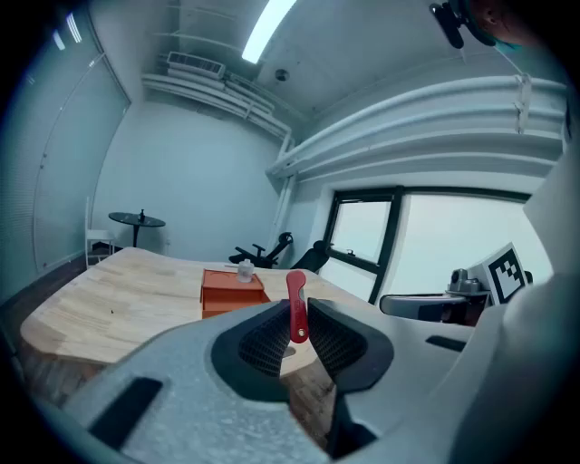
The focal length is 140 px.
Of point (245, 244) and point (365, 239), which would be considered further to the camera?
point (245, 244)

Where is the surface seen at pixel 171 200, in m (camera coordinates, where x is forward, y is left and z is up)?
(1.665, 1.866, 0.488)

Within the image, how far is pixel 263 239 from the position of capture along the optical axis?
2548mm

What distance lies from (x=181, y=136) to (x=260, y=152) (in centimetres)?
138.3

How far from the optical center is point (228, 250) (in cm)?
225.6

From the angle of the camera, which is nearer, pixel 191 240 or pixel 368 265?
pixel 368 265

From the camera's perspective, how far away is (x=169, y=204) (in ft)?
5.439

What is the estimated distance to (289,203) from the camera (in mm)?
2434

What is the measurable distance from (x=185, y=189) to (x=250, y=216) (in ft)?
3.810

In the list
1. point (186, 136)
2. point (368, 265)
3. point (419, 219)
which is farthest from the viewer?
point (186, 136)

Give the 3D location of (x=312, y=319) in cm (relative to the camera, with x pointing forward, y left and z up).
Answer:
(9.4, -1.4, -6.6)

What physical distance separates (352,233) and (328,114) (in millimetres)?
2041

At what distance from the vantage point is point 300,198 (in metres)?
2.240

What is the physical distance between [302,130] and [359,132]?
195.3 cm

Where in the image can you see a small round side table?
(138, 219)

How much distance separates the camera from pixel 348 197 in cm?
176.3

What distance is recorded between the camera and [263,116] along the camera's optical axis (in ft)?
5.835

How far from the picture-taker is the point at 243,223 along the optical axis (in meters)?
2.327
